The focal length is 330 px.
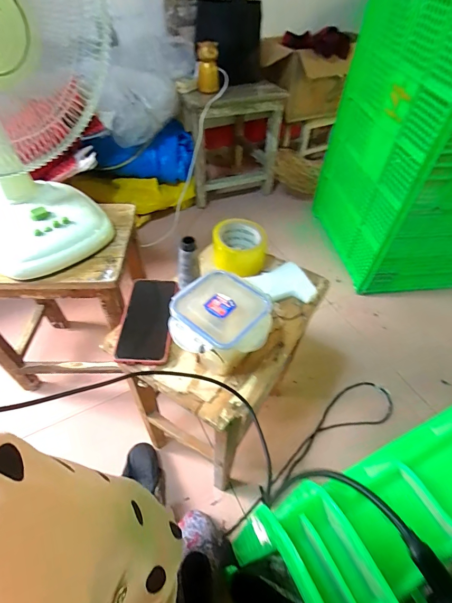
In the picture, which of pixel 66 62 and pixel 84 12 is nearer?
pixel 84 12

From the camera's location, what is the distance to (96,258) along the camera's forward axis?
0.625 meters

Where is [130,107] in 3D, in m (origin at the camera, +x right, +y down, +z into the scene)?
(-0.339, -0.686, 1.150)

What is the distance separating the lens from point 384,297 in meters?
1.211

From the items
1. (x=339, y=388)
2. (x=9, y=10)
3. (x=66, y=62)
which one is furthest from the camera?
(x=66, y=62)

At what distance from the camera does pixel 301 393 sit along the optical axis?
36.96 inches

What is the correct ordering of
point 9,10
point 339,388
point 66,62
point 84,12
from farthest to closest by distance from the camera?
point 66,62
point 84,12
point 339,388
point 9,10

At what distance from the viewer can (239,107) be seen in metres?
1.234

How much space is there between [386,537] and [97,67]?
5.340 feet

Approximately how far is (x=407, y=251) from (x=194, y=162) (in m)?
0.827

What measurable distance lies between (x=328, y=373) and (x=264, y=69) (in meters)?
1.297

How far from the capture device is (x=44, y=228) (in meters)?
0.591

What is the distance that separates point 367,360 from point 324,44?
4.349 ft

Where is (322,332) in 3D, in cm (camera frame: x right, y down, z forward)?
(32.3, 10.5, 109.1)

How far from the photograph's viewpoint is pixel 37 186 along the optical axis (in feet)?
2.265

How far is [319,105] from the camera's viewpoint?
5.151 ft

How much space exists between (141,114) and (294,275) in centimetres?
97.6

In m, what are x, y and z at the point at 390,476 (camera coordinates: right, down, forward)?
(0.106, 0.113, 0.210)

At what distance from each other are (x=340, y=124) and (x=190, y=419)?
3.861ft

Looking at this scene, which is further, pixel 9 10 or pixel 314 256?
pixel 314 256

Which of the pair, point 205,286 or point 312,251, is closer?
point 205,286

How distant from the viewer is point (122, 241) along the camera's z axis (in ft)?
2.183

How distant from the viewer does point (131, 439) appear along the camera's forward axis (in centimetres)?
83.3
